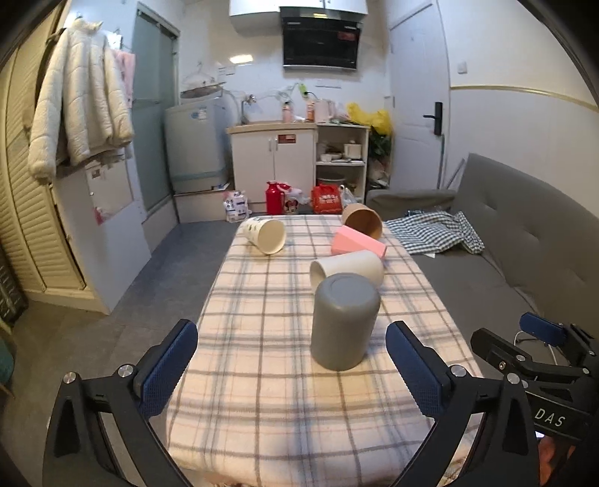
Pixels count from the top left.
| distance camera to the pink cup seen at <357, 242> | 40.4 centimetres. |
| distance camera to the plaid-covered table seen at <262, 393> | 22.2 centimetres. |
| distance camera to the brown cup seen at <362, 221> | 51.6 centimetres. |
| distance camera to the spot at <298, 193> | 180.2 centimetres. |
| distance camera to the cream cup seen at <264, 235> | 45.7 centimetres. |
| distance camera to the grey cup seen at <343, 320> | 20.6 centimetres. |
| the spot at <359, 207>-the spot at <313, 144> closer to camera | The spot at <359, 207>. |
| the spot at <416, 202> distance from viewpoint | 108.2 centimetres. |
